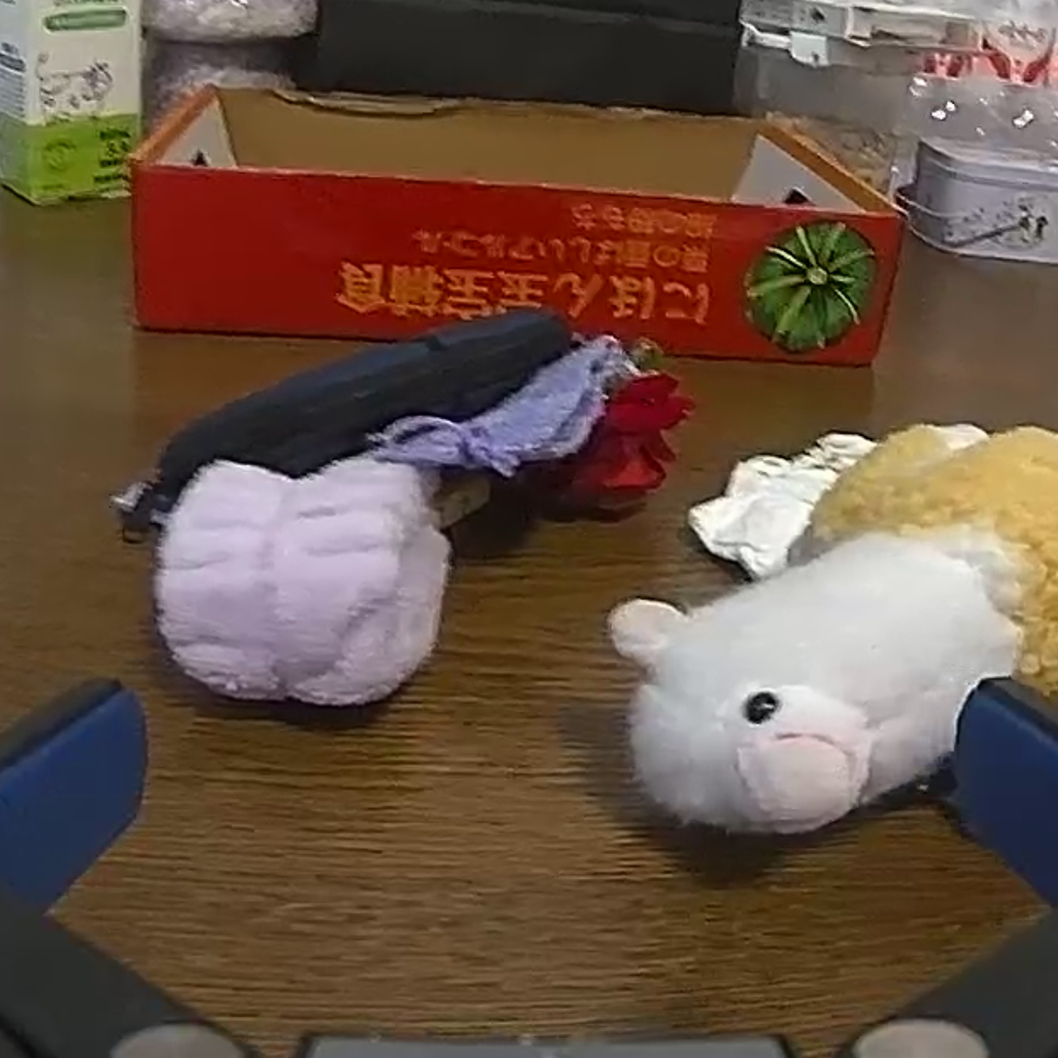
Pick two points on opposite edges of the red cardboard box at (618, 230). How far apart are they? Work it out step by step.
Physical size ≈ 32.3 cm
Opposite edges: (133, 205), (898, 245)
Apparent size = √((898 - 133)² + (245 - 205)²) = 766 px
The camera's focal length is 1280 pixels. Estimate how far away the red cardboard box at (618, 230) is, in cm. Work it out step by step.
Distance from the camera = focal length · physical size / apparent size = 1280 · 32.3 / 766 = 54.0 cm
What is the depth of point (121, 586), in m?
0.333
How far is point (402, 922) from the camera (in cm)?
23.0
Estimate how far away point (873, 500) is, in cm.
27.3
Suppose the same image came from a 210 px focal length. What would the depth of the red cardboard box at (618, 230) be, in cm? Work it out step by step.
Distance from the camera = focal length · physical size / apparent size = 210 · 32.3 / 766 = 8.9 cm
